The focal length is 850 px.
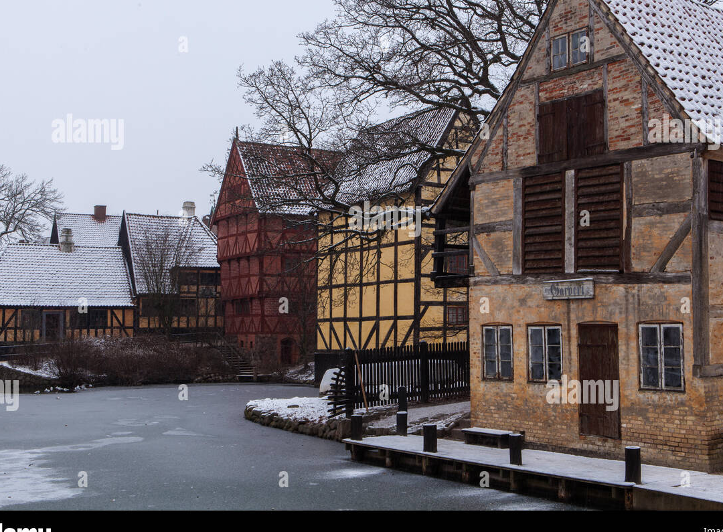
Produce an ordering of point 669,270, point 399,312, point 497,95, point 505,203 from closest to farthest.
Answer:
point 669,270 < point 505,203 < point 497,95 < point 399,312

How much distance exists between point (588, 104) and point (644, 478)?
686 centimetres

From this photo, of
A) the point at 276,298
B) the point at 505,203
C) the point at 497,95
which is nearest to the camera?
the point at 505,203

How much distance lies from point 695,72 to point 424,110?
24.8 ft

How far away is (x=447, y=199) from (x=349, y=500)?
8.18 meters

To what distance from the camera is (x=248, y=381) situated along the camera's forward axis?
43291 mm

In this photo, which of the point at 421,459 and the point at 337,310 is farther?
the point at 337,310

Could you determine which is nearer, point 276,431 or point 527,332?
point 527,332

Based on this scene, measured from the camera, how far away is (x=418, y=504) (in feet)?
42.7

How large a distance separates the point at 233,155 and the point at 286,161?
21.2 metres

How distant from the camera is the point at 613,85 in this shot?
15.2 metres

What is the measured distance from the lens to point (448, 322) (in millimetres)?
31076

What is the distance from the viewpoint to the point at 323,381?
28906 mm

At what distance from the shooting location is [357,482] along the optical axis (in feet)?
49.9

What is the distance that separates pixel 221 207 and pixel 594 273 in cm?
3642

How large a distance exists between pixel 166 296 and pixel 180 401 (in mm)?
17764

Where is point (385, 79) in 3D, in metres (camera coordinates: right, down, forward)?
(0.62, -4.83, 21.92)

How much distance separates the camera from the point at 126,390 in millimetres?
40059

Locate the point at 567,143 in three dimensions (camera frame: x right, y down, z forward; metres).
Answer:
(3.91, -2.33, 15.97)

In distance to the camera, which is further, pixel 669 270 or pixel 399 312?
pixel 399 312

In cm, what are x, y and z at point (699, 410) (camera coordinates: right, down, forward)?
(538, 230, 1339)

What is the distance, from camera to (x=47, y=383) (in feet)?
133

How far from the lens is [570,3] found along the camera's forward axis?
1612cm
